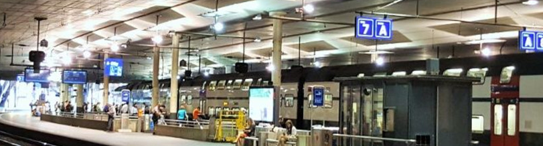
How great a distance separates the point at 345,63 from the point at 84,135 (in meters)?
22.1

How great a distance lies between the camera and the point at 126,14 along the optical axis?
3179cm

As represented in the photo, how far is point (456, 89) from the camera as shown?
51.8 ft

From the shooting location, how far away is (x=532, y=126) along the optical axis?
1809 cm

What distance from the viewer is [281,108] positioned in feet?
99.5

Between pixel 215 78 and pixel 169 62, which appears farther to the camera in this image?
pixel 169 62

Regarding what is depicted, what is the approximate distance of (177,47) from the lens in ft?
102

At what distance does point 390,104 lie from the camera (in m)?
15.8

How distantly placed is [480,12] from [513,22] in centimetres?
235

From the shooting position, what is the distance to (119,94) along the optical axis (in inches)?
2283

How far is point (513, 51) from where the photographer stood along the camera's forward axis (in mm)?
34826

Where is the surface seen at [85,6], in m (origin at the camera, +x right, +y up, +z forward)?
(-7.51, 2.69, 29.04)

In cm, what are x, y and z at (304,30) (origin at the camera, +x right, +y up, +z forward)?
(158, 201, 3412)

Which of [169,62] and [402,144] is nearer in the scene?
[402,144]

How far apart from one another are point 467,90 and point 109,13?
1913 centimetres

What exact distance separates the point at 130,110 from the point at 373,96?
26690 mm

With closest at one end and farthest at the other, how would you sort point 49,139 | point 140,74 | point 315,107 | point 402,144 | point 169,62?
point 402,144, point 315,107, point 49,139, point 169,62, point 140,74

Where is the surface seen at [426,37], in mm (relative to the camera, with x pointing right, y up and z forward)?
(7116, 1649, 33307)

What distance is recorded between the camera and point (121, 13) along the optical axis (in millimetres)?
31212

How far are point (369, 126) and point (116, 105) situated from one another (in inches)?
1329

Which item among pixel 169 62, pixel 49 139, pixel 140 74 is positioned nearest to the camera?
pixel 49 139

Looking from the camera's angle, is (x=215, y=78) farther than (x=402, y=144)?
Yes

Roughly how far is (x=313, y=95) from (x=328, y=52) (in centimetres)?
2211
